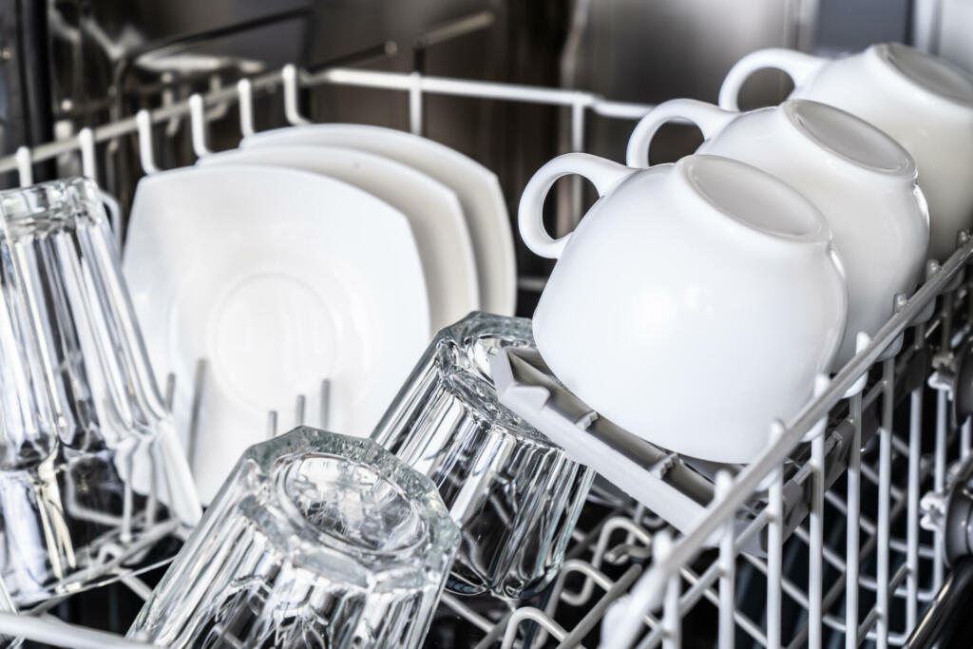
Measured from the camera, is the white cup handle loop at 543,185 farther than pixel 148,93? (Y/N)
N

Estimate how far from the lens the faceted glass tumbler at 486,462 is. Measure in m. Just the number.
0.63

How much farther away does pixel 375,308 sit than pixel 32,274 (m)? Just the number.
0.11

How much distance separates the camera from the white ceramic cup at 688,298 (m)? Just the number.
0.54

